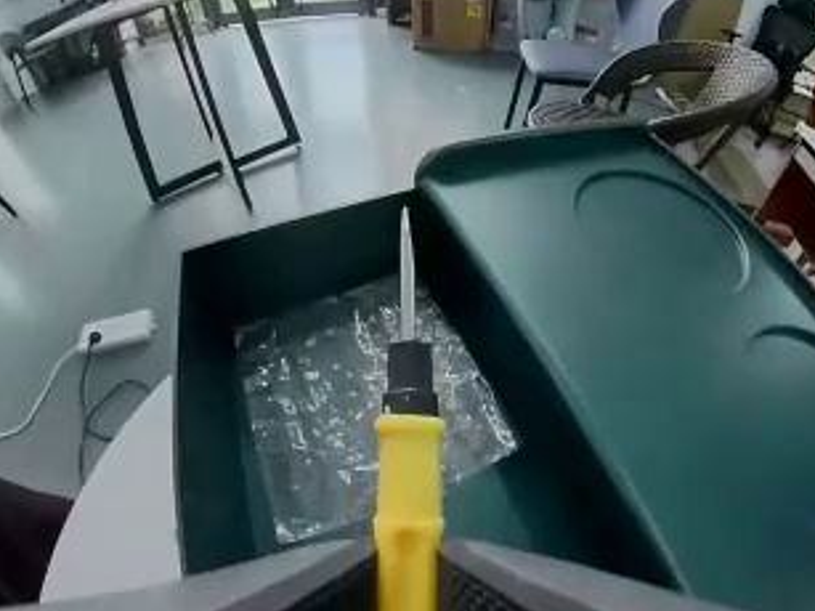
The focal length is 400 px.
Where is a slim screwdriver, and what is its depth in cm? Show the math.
Position in the image: (402, 527)
Opposite edges: (378, 481), (442, 482)
Size in the image = √((442 - 378)² + (482 - 481)²) = 64 px
Real size ≈ 1.6 cm
Depth = focal length × real size / size in the image = 400 × 1.6 / 64 = 10.0 cm
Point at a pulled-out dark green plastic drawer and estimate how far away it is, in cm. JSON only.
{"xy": [203, 394], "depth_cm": 15.2}
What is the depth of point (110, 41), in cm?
92.4
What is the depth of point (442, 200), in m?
0.167
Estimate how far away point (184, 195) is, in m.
1.496
